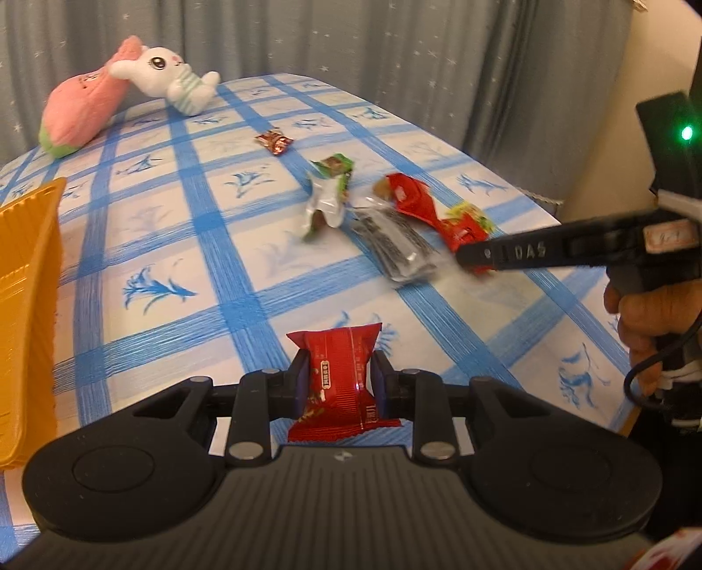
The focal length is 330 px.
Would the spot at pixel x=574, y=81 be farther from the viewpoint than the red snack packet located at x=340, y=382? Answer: Yep.
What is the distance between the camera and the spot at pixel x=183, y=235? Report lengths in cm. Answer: About 26.4 centimeters.
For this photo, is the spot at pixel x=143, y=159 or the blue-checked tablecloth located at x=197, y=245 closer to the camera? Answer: The blue-checked tablecloth located at x=197, y=245.
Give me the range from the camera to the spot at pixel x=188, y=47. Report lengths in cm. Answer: About 56.5 centimeters.
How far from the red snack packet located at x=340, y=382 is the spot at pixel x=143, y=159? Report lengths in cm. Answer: About 39.6 centimeters.
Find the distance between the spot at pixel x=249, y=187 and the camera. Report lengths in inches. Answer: About 12.6 inches.
